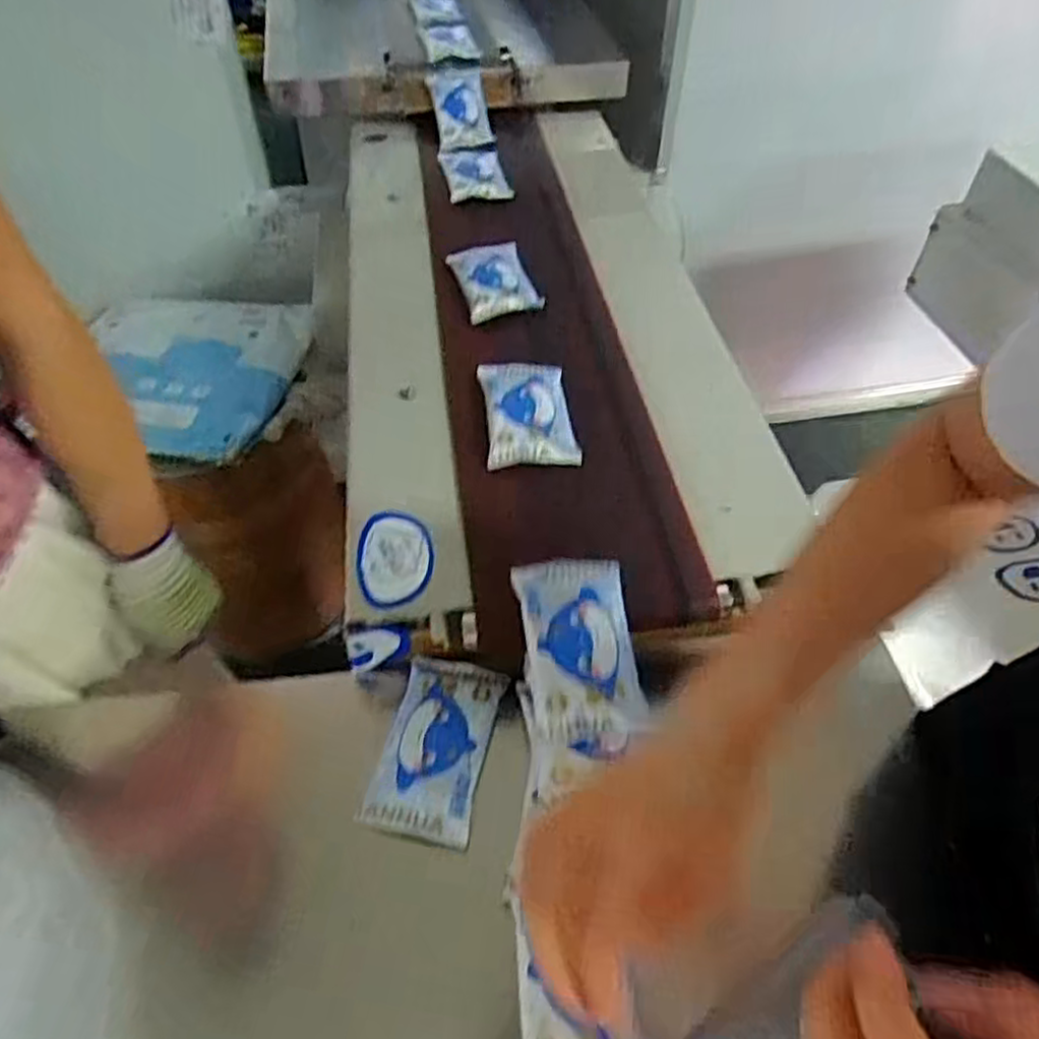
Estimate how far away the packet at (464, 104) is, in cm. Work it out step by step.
Edge pixels: (451, 68), (468, 149)
Physical span ≈ 13.5 cm
Apparent span = sqrt((468 - 451)^2 + (149 - 68)^2) = 83 px
Focal length ≈ 730 px
Distance = focal length * physical span / apparent span = 730 * 13.5 / 83 = 118.7 cm
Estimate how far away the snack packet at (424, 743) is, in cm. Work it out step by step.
Edge pixels: (458, 663), (413, 839)
Physical span ≈ 14.7 cm
Apparent span = sqrt((458 - 413)^2 + (839 - 663)^2) = 182 px
Distance = focal length * physical span / apparent span = 730 * 14.7 / 182 = 59.0 cm
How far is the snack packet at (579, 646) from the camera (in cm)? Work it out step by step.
Edge pixels: (595, 560), (624, 729)
Physical span ≈ 13.1 cm
Apparent span = sqrt((624 - 595)^2 + (729 - 560)^2) = 171 px
Distance = focal length * physical span / apparent span = 730 * 13.1 / 171 = 55.9 cm
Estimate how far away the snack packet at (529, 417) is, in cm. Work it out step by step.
Edge pixels: (529, 364), (529, 465)
Physical span ≈ 10.1 cm
Apparent span = 465 - 364 = 101 px
Distance = focal length * physical span / apparent span = 730 * 10.1 / 101 = 73.0 cm
